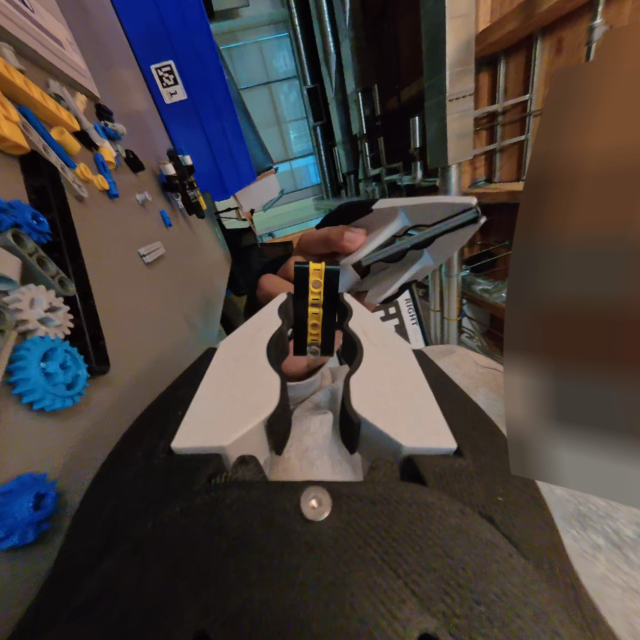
- point-to-point distance the blue bin at (187, 86)–the small black-and-yellow lego assembly at (316, 311): 417 mm.
- foreground pick, the blue bin at (187, 86) vs the small black-and-yellow lego assembly at (316, 311): The small black-and-yellow lego assembly.
- camera depth of the grey gear at (38, 311): 77 mm.
- viewer distance to point (74, 48): 164 mm.
- distance from camera to point (360, 397): 76 mm.
- point (443, 129) depth value: 2375 mm.
